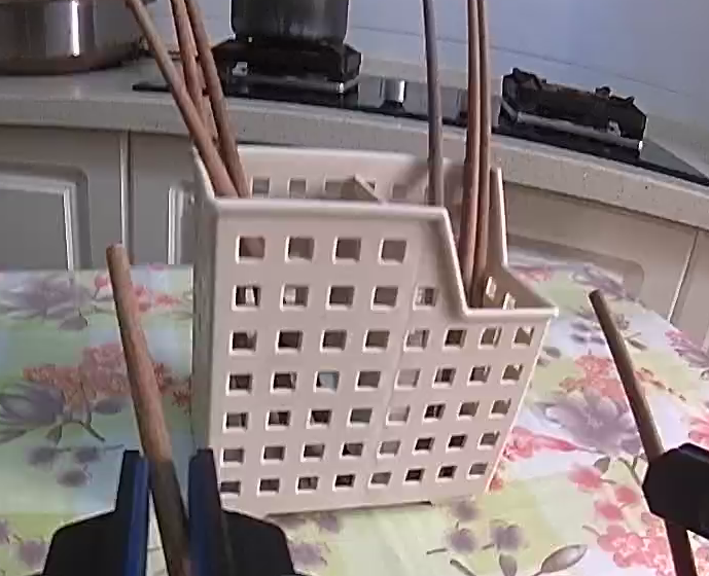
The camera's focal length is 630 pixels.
distance to point <600, 215> minus distance to point <327, 251>: 0.510 m
distance to point <496, 118> minus distance to point <107, 320>: 0.446 m
distance to point <614, 109> minus distance to point <74, 435>: 0.590 m
d(point <74, 435>, point <496, 118>): 0.728 m
point <189, 217> depth: 0.808 m
